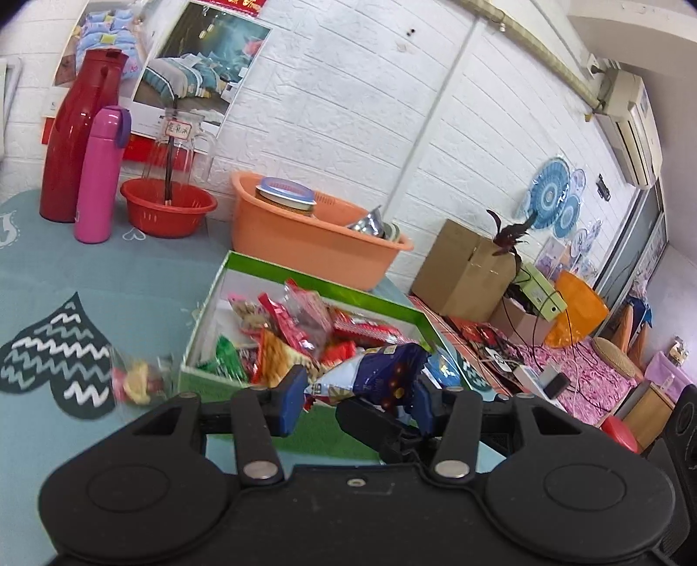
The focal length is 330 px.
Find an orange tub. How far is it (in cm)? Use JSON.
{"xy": [304, 235], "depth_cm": 45.9}
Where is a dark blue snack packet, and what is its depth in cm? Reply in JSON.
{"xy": [374, 370], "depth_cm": 14.7}
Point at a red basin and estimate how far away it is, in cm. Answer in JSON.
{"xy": [167, 211], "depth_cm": 42.2}
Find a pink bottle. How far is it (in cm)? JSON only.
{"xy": [100, 173], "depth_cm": 31.1}
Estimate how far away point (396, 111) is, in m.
0.659
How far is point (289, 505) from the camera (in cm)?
5.0
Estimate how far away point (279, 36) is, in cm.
46.3
